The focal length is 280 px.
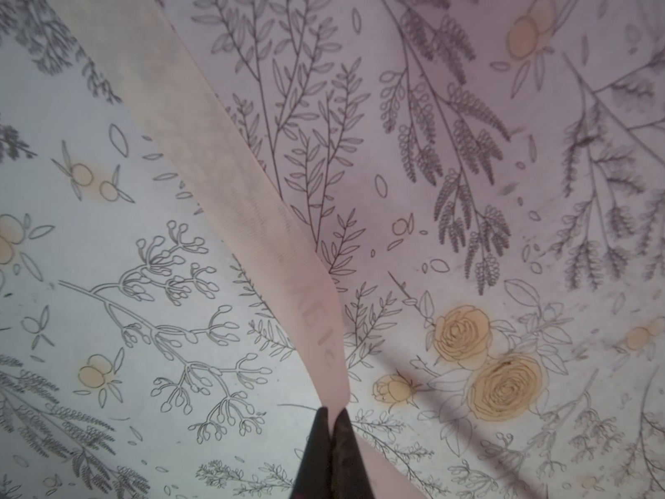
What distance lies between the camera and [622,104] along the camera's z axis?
10.1 cm

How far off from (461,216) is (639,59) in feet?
0.241

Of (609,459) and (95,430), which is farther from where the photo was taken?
(609,459)

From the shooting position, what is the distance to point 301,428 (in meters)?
0.133

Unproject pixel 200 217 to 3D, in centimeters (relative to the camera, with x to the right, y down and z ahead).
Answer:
(-4.8, -1.1, 10.2)

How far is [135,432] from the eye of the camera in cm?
12.7

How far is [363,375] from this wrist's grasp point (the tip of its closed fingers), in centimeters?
3.8

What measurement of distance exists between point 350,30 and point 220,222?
73 millimetres

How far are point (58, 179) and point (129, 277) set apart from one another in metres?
0.037

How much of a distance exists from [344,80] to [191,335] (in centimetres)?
10.8

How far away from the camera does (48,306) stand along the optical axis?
107mm

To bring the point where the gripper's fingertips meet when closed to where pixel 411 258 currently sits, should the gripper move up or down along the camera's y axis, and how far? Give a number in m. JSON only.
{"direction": "up", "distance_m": 0.051}

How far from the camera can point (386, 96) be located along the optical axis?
0.095 m

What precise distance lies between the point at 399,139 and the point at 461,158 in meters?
0.024

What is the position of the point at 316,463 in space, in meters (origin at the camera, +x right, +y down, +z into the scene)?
(-0.004, 0.049, 0.066)

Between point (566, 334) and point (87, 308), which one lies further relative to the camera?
point (566, 334)

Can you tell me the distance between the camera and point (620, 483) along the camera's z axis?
0.163 m

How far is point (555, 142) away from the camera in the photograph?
0.338 ft

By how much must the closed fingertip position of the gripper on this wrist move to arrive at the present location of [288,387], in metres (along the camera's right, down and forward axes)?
(-0.019, 0.004, 0.034)

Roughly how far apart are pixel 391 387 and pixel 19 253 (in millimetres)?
156

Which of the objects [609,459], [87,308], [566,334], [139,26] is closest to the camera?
[139,26]

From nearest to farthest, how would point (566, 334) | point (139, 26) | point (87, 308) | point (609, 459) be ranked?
point (139, 26) < point (87, 308) < point (566, 334) < point (609, 459)

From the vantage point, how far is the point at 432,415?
0.137 metres

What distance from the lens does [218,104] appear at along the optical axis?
9.2 centimetres

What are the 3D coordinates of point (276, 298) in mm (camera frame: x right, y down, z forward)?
(-23, 19, 112)

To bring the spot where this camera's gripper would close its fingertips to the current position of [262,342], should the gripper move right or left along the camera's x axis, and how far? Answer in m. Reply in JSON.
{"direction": "left", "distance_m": 0.029}

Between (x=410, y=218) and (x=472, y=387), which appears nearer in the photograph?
(x=410, y=218)
